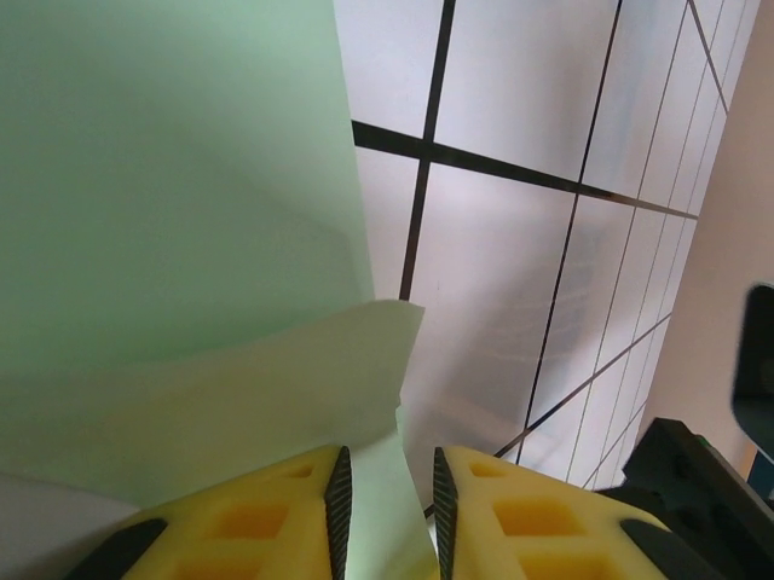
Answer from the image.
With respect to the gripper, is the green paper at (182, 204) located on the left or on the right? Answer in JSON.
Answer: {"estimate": "left"}
